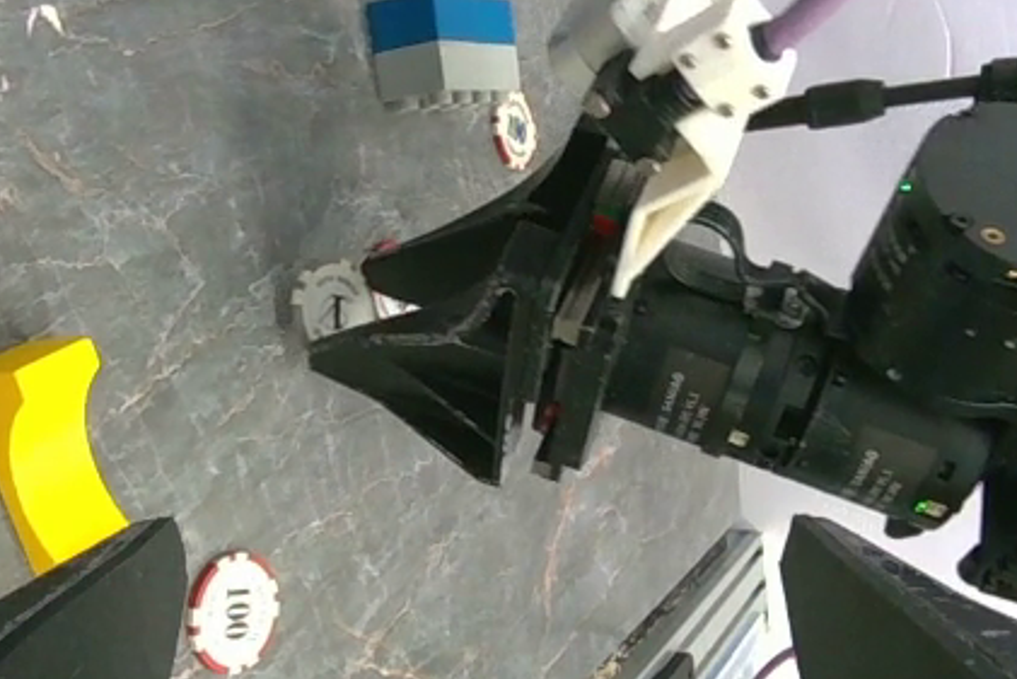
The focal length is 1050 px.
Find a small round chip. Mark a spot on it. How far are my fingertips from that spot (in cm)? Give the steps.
Where the fingertips would meet: pixel (481, 537), depth ≈ 14.9 cm
Small round chip: pixel (233, 607), depth ≈ 34.5 cm
Ahead = object depth - fingertip depth = 34.5 - 14.9 = 19.6 cm
Right of the fingertips ≈ -8.4 cm
Down from the fingertips ≈ 4.7 cm
Total distance = √(ahead² + right² + down²) = √(19.6² + (-8.4)² + 4.7²) = 21.8 cm
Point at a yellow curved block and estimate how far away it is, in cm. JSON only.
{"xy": [20, 390], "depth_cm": 25.6}
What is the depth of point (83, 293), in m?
0.298
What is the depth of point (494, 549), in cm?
50.2
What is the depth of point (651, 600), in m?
0.678
